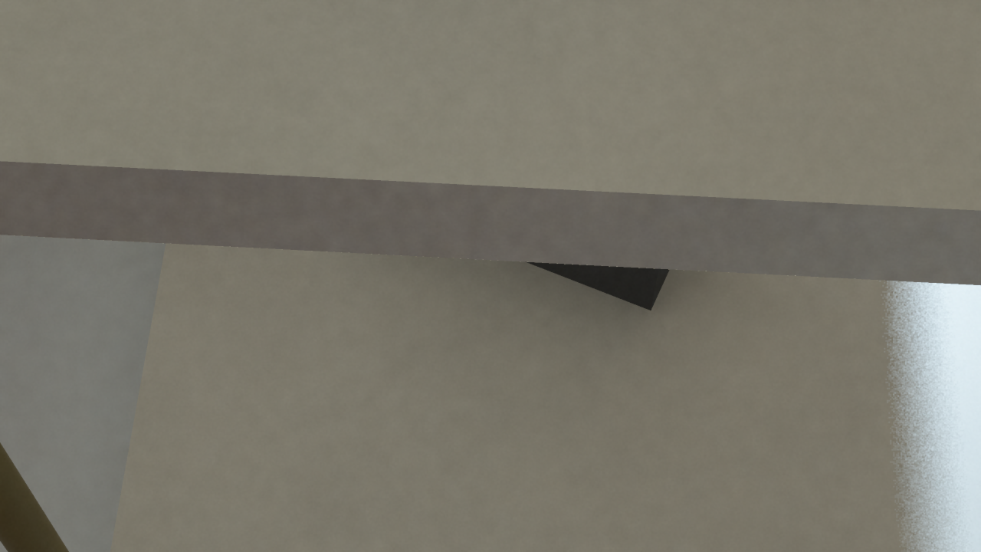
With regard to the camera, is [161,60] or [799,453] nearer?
[161,60]

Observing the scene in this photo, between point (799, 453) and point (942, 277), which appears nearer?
point (942, 277)

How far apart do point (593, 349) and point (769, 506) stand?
0.06m

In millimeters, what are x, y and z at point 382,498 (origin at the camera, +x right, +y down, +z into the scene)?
(-25, 50, 373)

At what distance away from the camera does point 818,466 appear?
0.38 metres

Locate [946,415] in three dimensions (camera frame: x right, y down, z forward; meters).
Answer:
(0.106, 0.033, 0.384)

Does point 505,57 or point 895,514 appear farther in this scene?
point 895,514

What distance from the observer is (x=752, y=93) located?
0.20 m

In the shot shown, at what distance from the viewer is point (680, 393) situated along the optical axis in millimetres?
387

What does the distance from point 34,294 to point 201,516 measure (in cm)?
8.5

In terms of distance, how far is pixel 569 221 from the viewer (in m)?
0.20

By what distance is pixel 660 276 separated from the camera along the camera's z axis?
38.8 cm

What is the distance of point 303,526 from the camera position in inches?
14.57

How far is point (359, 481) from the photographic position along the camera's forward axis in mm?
376

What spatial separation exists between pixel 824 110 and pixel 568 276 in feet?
0.67

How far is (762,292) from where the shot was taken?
400 mm

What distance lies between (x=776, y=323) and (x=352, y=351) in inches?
4.00

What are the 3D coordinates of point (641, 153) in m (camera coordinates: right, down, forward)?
(0.018, -0.014, 0.194)

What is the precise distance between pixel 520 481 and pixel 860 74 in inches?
7.60

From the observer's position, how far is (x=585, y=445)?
380 mm

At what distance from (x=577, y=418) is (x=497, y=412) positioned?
0.02 meters
